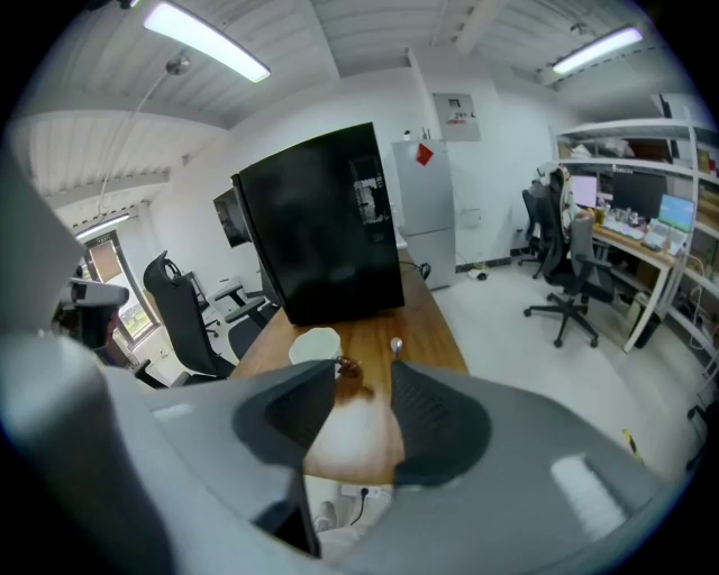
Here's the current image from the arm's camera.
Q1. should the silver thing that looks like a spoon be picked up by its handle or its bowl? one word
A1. handle

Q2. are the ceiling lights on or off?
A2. they're switched on

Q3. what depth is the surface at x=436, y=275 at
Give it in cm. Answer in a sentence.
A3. Along the camera's viewing axis, the surface at x=436, y=275 is 175.8 cm out.

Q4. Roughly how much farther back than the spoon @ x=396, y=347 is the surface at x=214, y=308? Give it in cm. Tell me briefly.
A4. Depth-wise, the surface at x=214, y=308 exceeds the spoon @ x=396, y=347 by 203.3 cm.

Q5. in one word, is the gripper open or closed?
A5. open

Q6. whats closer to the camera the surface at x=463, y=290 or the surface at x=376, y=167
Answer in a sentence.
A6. The surface at x=463, y=290 and the surface at x=376, y=167 differ in depth, and the closer of them is the surface at x=376, y=167.

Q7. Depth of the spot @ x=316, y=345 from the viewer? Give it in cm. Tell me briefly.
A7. The spot @ x=316, y=345 lies at roughly 34.9 cm from the camera.

